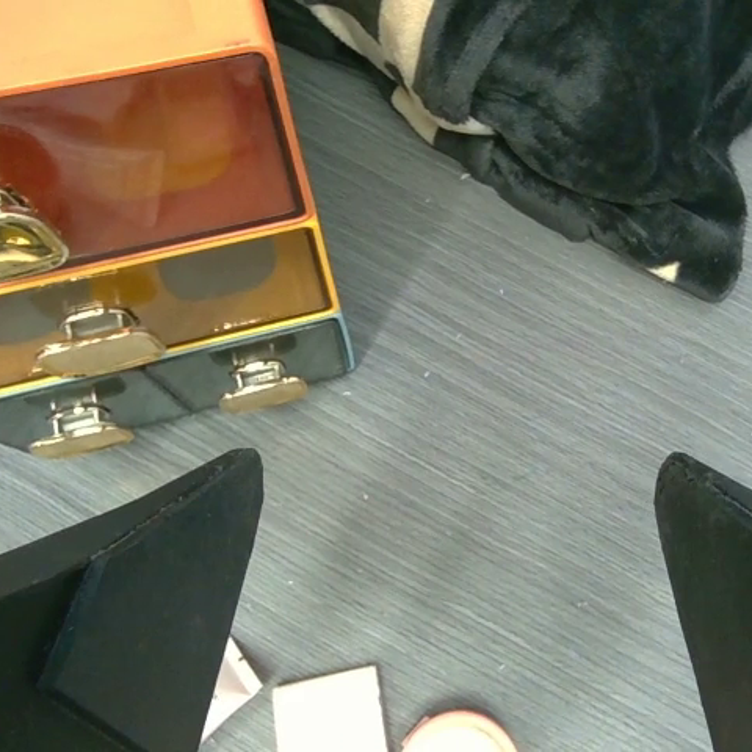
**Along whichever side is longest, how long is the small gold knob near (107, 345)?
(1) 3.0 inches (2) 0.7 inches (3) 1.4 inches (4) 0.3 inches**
(3)

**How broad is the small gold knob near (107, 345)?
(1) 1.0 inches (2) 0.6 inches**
(1)

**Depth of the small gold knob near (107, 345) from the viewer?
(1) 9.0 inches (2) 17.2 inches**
(1)

